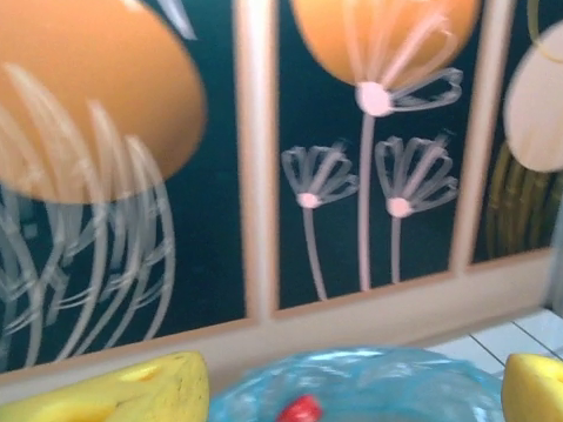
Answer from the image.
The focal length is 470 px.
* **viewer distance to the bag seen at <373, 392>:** 326 millimetres.
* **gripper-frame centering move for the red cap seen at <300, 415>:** Left 34 millimetres; down 191 millimetres.
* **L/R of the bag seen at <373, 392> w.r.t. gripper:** Right.
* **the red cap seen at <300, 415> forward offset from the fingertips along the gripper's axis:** 146 millimetres.
